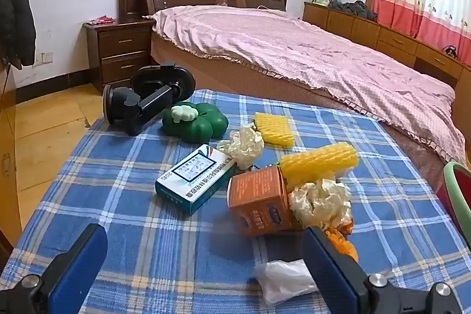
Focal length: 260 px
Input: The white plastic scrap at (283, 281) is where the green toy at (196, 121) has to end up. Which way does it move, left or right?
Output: right
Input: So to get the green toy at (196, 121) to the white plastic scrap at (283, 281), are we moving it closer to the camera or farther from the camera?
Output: closer
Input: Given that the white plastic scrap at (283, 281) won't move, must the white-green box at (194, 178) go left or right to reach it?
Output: right
